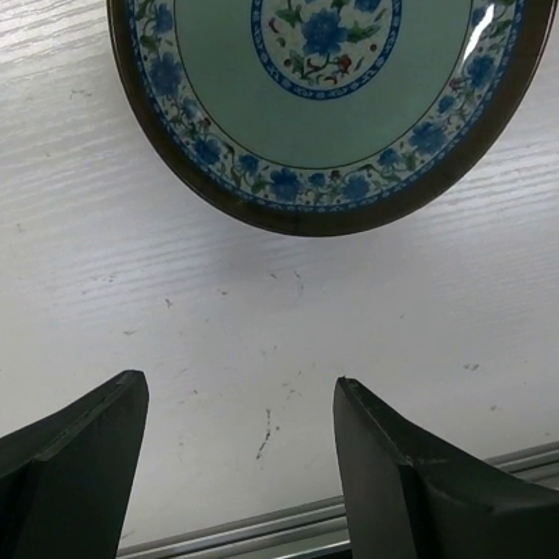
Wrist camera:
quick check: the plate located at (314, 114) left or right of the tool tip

Right.

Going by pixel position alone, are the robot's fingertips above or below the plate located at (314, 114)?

Below.

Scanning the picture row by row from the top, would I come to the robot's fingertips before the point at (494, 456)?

Yes.

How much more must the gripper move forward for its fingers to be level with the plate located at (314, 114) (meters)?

0.108 m.

